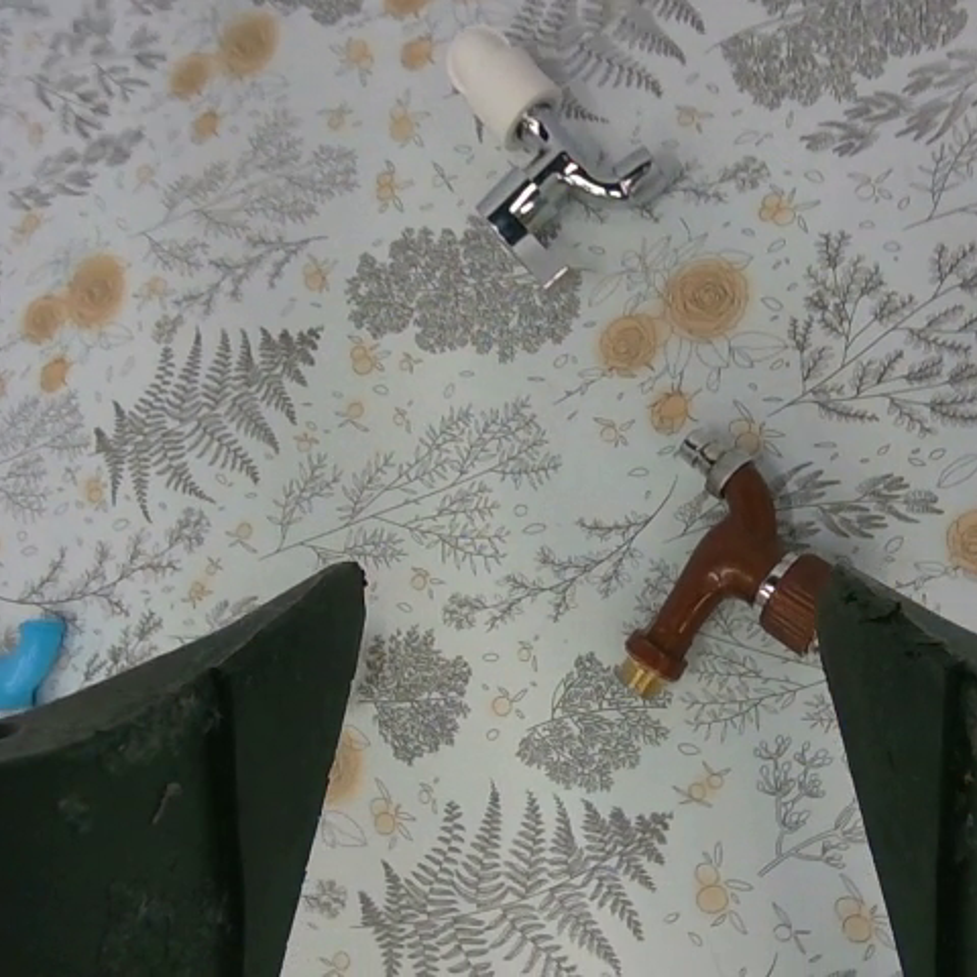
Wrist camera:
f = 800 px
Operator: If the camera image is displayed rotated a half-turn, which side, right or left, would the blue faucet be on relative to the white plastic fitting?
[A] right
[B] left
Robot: A
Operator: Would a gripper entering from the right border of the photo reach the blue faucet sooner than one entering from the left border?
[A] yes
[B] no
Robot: B
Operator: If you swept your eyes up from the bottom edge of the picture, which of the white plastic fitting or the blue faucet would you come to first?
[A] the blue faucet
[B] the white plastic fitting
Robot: A
